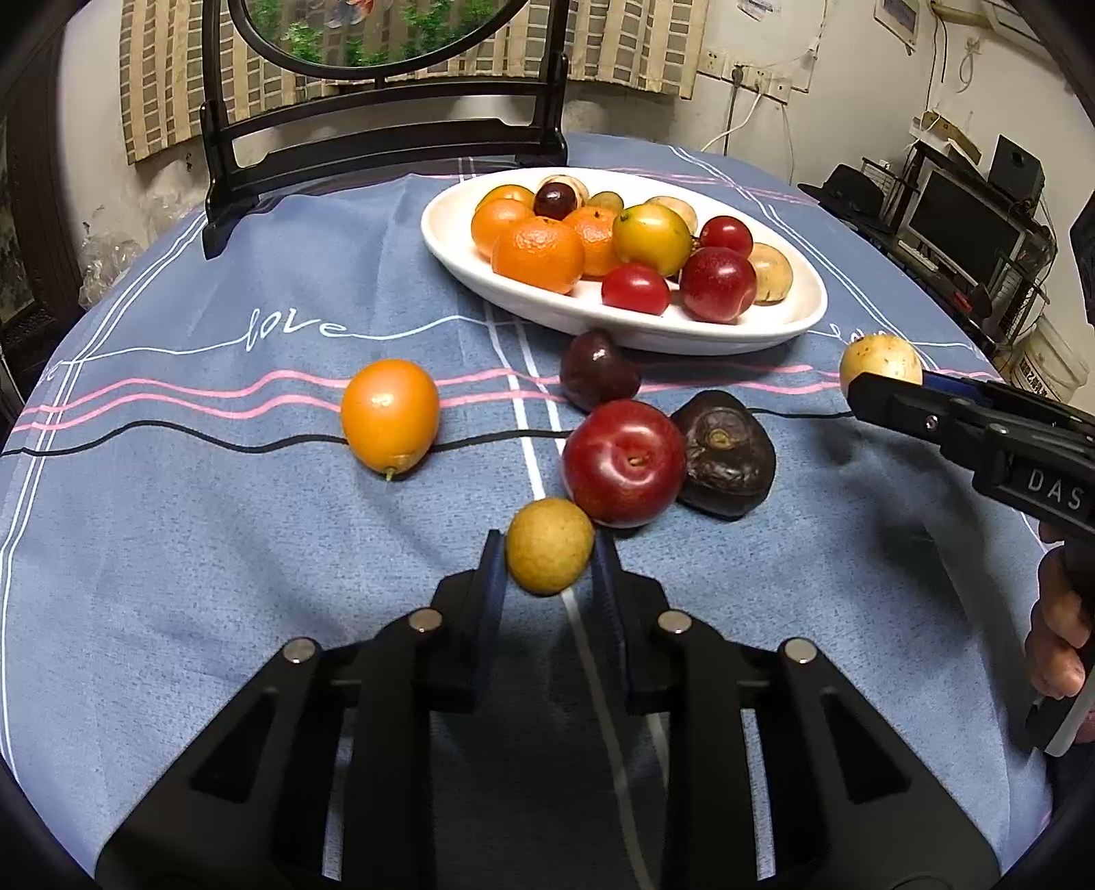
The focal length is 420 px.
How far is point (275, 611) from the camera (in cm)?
9.6
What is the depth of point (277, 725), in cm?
4.4
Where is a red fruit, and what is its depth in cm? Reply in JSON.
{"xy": [625, 467], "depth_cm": 11.6}
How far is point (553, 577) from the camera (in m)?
0.112
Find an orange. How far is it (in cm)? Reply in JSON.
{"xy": [389, 403], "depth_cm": 12.7}
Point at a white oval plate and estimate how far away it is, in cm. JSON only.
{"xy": [446, 220], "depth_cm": 22.8}
